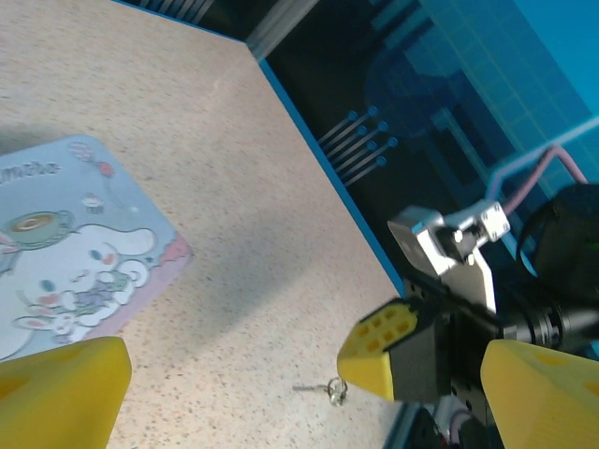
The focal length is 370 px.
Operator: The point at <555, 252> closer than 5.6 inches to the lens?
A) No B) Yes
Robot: A)
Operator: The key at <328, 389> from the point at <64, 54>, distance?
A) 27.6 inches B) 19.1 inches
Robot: B)
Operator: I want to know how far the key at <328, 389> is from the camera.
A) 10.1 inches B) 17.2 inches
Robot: B)
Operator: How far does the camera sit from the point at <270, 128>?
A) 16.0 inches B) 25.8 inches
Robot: B)
